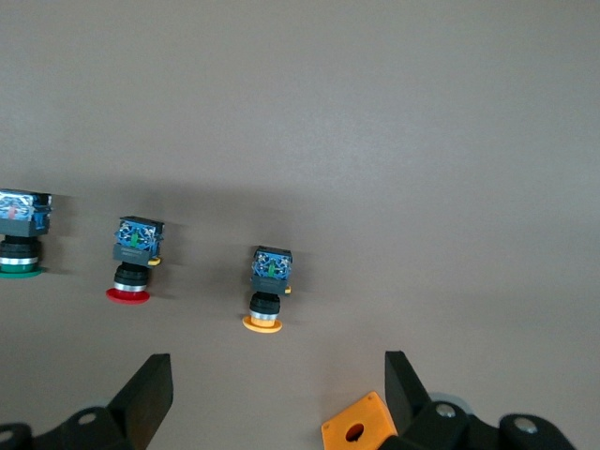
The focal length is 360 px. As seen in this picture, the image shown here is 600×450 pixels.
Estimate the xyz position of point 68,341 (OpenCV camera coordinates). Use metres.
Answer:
(-0.237, 0.117, 0.365)

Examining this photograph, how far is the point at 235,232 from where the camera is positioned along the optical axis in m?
0.360

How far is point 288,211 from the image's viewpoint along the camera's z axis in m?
0.360

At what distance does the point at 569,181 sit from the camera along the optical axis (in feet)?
1.215

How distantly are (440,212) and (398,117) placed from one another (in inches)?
4.08

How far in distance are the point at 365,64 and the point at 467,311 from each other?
27.5 cm

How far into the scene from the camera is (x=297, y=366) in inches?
15.14

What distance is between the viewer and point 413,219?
0.368 meters

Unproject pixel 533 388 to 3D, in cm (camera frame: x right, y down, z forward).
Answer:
(26.2, 18.3, 40.5)

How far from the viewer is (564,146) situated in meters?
0.364

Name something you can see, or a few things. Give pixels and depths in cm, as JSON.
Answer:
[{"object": "yellow button", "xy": [267, 290], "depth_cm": 34.2}]

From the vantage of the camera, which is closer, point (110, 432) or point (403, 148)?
point (110, 432)

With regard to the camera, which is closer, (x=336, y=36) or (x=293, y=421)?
(x=336, y=36)

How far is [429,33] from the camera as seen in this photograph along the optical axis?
0.340 metres

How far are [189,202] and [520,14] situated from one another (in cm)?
36.4

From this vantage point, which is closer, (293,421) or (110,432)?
(110,432)

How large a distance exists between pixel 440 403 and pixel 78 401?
0.406 m

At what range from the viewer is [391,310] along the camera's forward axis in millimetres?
381
